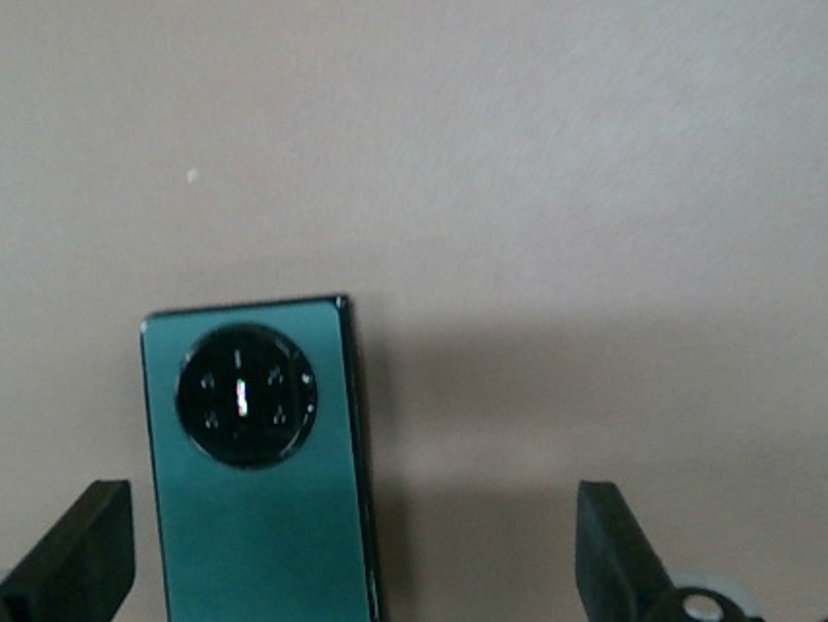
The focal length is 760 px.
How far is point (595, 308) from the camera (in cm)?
23.8
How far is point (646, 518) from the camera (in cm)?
23.5
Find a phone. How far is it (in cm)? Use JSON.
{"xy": [255, 405], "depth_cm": 24.0}
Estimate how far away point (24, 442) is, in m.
0.265
